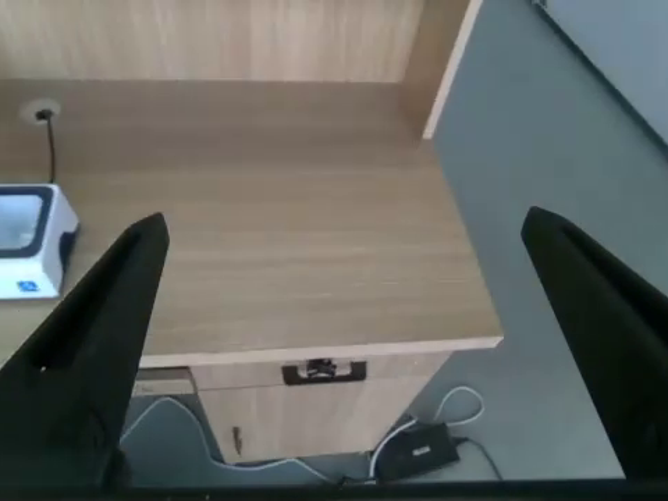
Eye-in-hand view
Camera distance of point column 174, row 173? Round it.
Maybe 0.60 metres.
Camera distance of point column 187, row 288? Round it.
Maybe 0.50 metres.
Camera distance of point column 163, row 451? Round it.
Maybe 0.99 metres.
